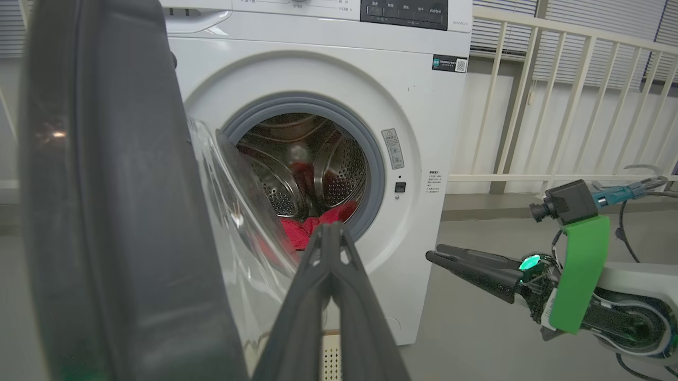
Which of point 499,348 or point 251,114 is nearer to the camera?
point 251,114

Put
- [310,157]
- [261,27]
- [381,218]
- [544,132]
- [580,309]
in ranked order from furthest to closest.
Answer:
1. [544,132]
2. [310,157]
3. [381,218]
4. [261,27]
5. [580,309]

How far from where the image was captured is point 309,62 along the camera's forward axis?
42.7 cm

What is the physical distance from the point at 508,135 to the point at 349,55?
3.494 ft

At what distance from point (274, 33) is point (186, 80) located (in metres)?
0.15

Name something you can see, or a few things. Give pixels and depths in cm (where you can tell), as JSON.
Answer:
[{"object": "clothes", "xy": [296, 232]}, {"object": "white railing", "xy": [555, 105], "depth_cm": 116.5}]

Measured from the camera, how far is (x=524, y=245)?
1055 millimetres

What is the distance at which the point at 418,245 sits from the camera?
569 mm

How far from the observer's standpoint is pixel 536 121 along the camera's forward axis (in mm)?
1186

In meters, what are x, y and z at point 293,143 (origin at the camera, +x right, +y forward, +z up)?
(-0.135, 0.803, 0.127)

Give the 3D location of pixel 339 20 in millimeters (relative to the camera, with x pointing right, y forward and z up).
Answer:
(3, 391, 250)

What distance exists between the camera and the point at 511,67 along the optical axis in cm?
110.7

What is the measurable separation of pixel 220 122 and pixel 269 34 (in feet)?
0.53

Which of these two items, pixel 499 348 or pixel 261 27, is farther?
pixel 499 348

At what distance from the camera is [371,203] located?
0.54 m

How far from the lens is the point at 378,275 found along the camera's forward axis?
1.875 ft

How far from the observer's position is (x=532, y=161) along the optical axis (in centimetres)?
123.7

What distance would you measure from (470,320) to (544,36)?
114.8 centimetres
